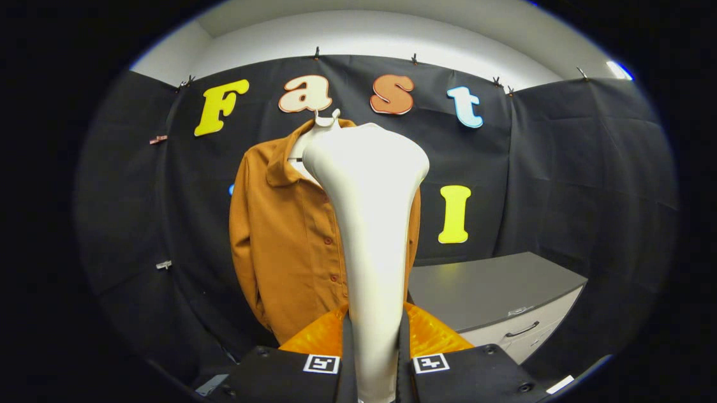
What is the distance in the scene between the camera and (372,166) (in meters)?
0.109

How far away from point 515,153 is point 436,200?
23.93 inches

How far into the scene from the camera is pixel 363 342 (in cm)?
9.5

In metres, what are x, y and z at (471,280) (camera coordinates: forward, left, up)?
(0.445, -0.290, -0.231)

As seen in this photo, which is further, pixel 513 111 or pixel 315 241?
pixel 513 111

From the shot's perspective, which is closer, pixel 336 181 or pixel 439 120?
pixel 336 181

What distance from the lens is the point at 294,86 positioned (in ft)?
2.555

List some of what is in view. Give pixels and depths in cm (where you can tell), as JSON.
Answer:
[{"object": "grey-topped cabinet", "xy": [495, 286], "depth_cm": 39.2}, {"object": "white hanger", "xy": [319, 125]}, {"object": "drawer handle", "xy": [522, 329], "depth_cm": 27.4}, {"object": "brown button-up jacket", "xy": [284, 232], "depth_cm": 41.8}, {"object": "white garment steamer", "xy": [372, 232], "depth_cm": 10.4}]

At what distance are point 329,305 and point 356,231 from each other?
0.420 m

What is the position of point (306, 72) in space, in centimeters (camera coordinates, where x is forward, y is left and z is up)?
(77.9, 26.0, 69.7)

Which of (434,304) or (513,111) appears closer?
(434,304)

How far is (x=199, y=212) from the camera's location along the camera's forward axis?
740 mm

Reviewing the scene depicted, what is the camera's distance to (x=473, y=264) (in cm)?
53.1

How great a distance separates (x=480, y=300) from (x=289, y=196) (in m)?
0.488

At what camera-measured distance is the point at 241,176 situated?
42.8 centimetres

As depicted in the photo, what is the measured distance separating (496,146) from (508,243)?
0.625 meters

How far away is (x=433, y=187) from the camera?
890 mm

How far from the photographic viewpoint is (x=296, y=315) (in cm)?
40.9
